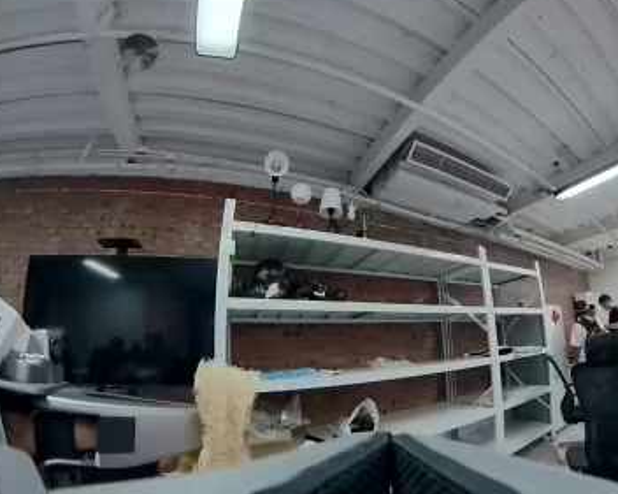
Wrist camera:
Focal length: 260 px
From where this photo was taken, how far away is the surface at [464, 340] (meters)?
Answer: 2.4
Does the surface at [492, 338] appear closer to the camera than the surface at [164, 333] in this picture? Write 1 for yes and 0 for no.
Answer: 0
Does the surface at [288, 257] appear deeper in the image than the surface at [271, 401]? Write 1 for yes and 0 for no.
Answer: 1
